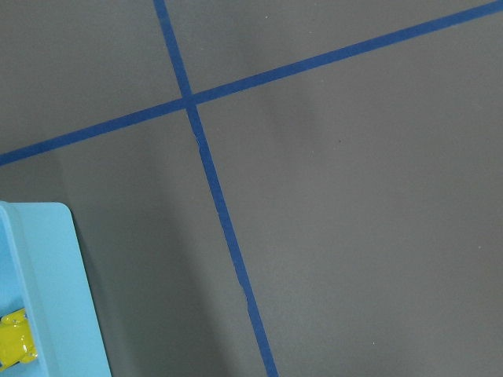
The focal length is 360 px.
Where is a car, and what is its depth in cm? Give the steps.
Position in the image: (12, 345)
Endpoints: (6, 316), (18, 362)
Span in pixels = √((18 − 6)² + (362 − 316)²) = 48 px
True span ≈ 4.4 cm
Depth = focal length × true span / span in pixels = 360 × 4.4 / 48 = 33.0 cm
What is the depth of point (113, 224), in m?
0.35
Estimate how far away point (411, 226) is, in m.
0.35
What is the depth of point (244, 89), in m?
0.35
